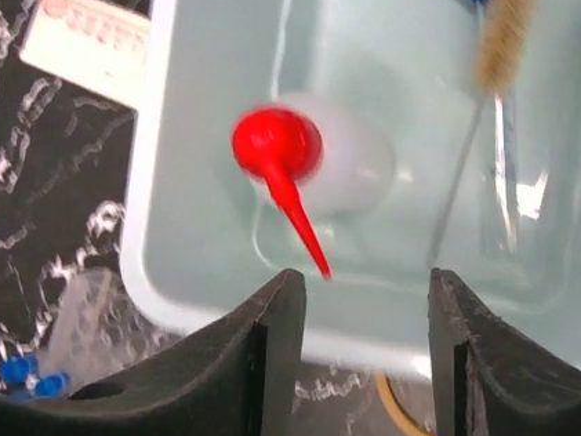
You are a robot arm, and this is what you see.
[request] What's the straight distance from the surface at (456, 387) over to the surface at (360, 341) (mm)?
[reply] 149 mm
[request] What's the straight distance from the surface at (494, 340) over to the surface at (54, 145) (mm)?
[reply] 422 mm
[request] What's the straight distance from the surface at (182, 306) over to the surface at (467, 209) (mm)?
[reply] 183 mm
[request] What distance separates the surface at (54, 145) from the camera (mm)?
[reply] 458 mm
